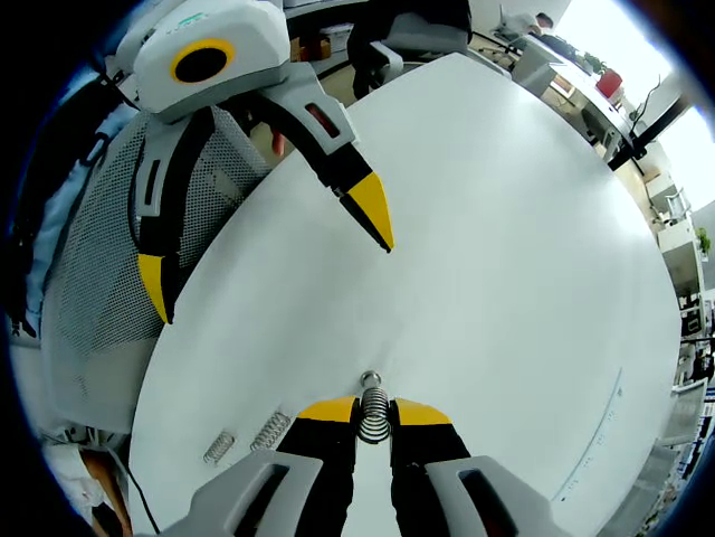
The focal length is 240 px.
1. The spring near [375, 412] and the spot at [468, 436]: which is further from the camera?
the spot at [468, 436]
2. How far away does the spot at [190, 406] sit from the point where this was shot in inches?
around 6.8 inches
3. Going by depth from the camera, is the spot at [203, 159] the nearer one relative to the spot at [341, 423]?
no
4. is the spot at [225, 209] closer than 4 inches to the camera
no
5. In this picture, how far from the camera is the spot at [289, 271] in inches?
around 8.0 inches
6. Work out how far the spot at [251, 231] is from the camera's viewpoint. Use inches.
around 8.2 inches
